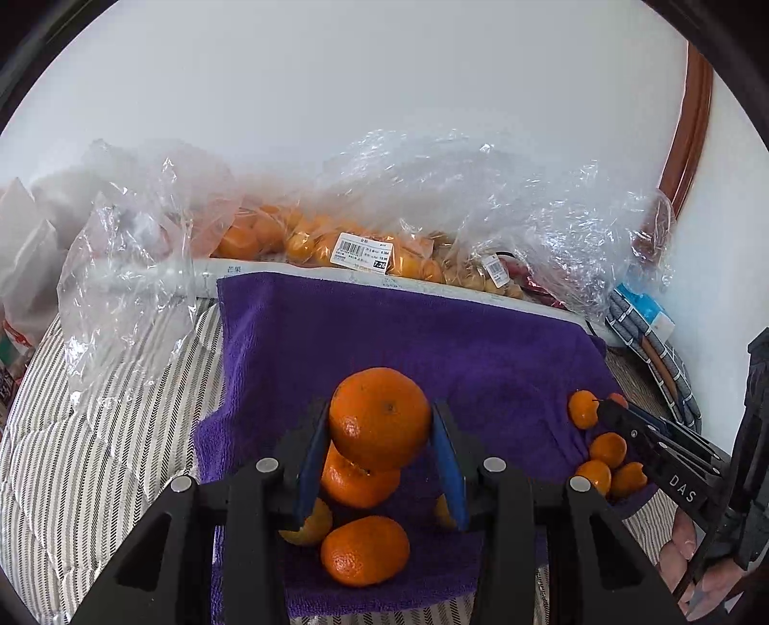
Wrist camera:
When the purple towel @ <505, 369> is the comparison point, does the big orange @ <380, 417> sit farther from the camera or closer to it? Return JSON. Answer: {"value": "closer"}
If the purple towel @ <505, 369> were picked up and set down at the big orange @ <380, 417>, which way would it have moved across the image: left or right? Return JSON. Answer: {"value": "left"}
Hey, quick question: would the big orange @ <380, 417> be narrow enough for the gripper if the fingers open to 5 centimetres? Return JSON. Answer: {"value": true}
